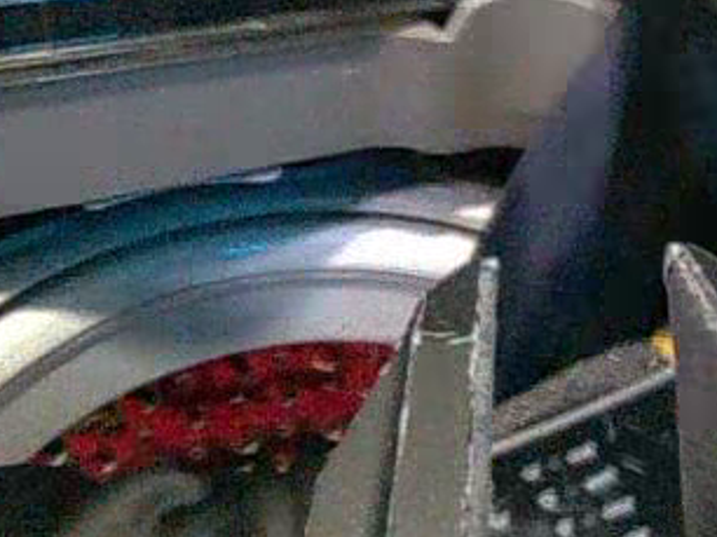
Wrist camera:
Find the real distance, not the image one, between the red garment located at (209, 402) and point (371, 277). Use a full sentence.
The distance separating the red garment located at (209, 402) and point (371, 277) is roughly 13.9 cm.
please estimate depth for point (640, 467)
Use a full sentence.
The camera depth at point (640, 467) is 22.2 cm.
Say the depth of point (427, 52). Use a full sentence.
The camera depth at point (427, 52) is 48.6 cm.
Which is nearer in depth, point (188, 514) or the red garment located at (209, 402)? Use a full sentence.
In the comparison between point (188, 514) and the red garment located at (209, 402), the closer to the camera is point (188, 514).
How far is point (12, 280) located from point (301, 127)? Use a full sentence.
A straight line from point (12, 280) to point (301, 127) would be 16.7 cm long.
Estimate the distance from the camera to point (371, 277). Use a full sentence.
As far as I can tell, point (371, 277) is 56.0 cm from the camera.
Work out how far point (12, 280) is from the camera's viewpoint. Use a full sentence.
The range from the camera to point (12, 280) is 51.1 cm.
